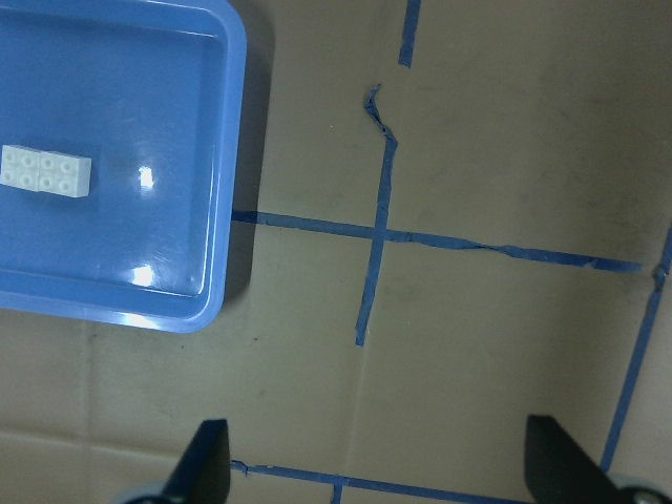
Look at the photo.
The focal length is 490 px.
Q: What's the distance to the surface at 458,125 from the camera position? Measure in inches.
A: 15.4 inches.
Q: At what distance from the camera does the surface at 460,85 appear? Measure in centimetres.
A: 38.4 centimetres.
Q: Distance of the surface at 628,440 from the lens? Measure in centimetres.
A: 44.1 centimetres.
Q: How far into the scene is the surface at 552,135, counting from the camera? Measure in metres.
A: 0.388 metres.
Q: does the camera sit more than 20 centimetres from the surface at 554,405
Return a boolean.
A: True
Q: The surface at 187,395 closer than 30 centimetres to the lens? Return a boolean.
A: False
